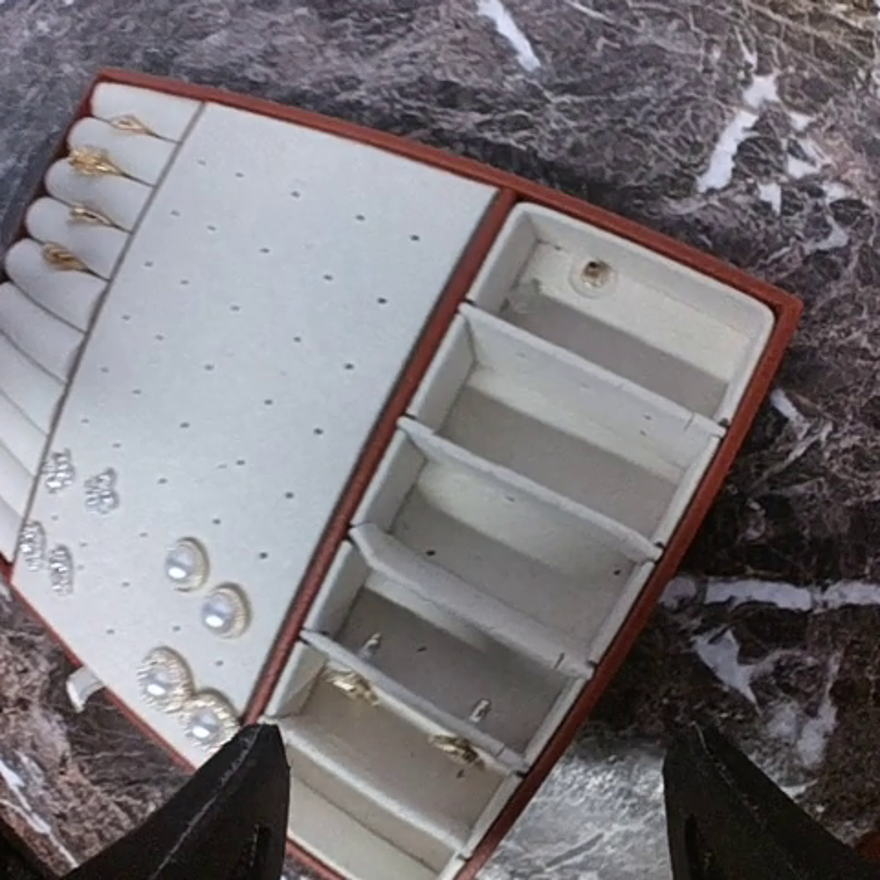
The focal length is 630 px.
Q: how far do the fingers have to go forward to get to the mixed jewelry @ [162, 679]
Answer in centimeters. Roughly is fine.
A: 3 cm or so.
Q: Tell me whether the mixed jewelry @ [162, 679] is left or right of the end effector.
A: Left, I think.
